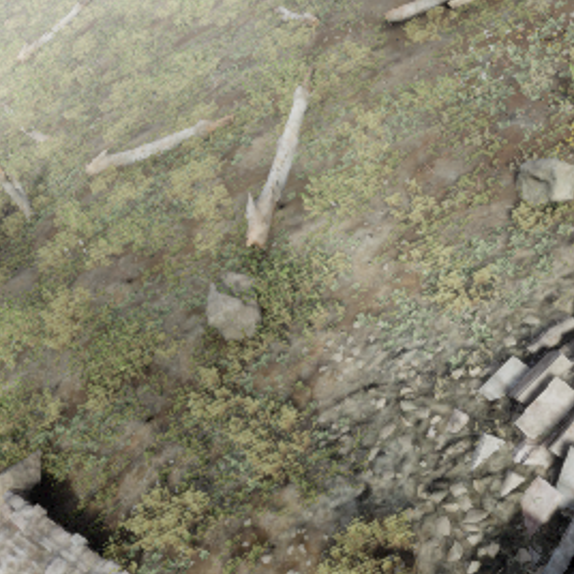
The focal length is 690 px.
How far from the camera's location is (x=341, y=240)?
38.0 feet

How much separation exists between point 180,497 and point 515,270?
219 inches

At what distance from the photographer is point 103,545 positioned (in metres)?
9.02

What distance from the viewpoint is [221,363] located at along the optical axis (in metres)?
10.9

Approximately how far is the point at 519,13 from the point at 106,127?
36.0 feet

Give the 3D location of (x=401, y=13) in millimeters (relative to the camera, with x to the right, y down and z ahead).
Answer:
(2409, -5634, 14325)

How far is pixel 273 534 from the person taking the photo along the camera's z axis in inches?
317

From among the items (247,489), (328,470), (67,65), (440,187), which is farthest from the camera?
(67,65)

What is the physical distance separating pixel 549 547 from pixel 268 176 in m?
8.65

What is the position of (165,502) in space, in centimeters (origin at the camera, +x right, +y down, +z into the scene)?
(-160, 289, 914)

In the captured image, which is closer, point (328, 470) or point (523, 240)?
point (328, 470)

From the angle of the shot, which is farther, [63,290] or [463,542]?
[63,290]

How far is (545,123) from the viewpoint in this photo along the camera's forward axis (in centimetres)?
1131

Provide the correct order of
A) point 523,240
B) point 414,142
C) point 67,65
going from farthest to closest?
point 67,65 > point 414,142 > point 523,240

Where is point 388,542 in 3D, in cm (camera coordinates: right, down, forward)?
(110, 275, 720)

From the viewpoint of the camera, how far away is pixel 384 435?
27.6 feet

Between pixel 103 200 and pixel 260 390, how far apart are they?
7700mm

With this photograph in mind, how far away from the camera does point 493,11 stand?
45.0 feet

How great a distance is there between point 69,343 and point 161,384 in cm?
247

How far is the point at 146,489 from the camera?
9.78 m

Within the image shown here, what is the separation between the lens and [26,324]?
44.4 ft

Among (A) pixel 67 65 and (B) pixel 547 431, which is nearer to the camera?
(B) pixel 547 431

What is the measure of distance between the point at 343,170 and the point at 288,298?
315 cm
